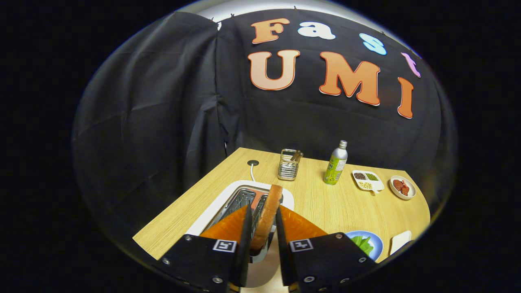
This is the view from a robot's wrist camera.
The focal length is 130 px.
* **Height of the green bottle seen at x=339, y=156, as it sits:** 0.188 metres
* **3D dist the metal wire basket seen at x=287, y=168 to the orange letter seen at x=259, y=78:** 0.630 metres
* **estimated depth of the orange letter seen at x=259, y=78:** 0.696 metres
